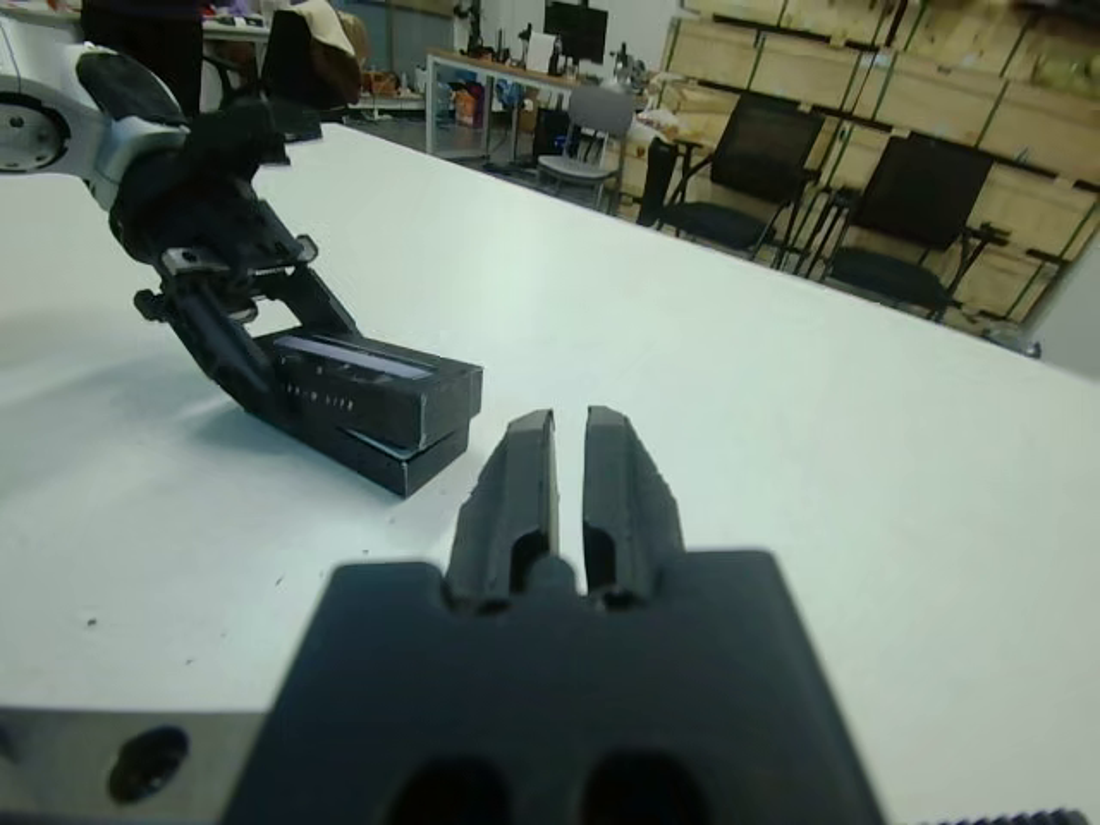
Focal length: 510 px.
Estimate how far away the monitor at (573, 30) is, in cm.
369.3
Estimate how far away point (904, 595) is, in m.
0.25
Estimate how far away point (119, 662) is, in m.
0.16
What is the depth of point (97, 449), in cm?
22.3
